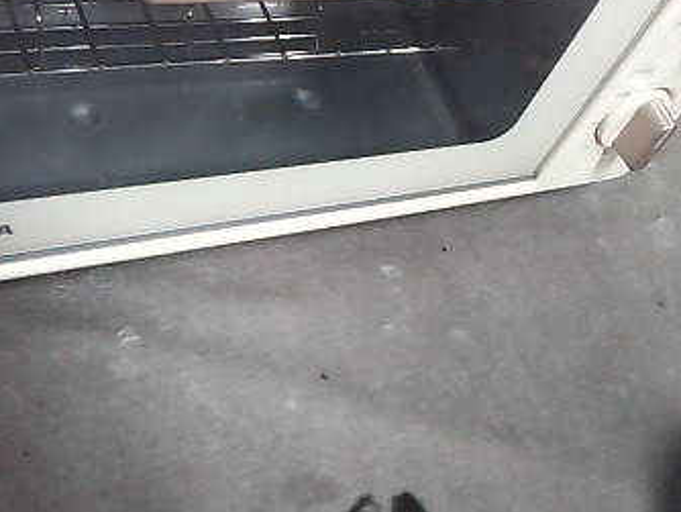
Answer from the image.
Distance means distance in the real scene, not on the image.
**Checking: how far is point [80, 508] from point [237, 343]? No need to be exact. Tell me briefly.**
Between point [80, 508] and point [237, 343], the distance is 4 in.

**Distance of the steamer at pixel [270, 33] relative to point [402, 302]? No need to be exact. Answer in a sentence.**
The actual distance between point [402, 302] and the steamer at pixel [270, 33] is close to 6 in.

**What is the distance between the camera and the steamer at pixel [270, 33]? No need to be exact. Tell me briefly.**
The steamer at pixel [270, 33] sits 17 in from the camera.

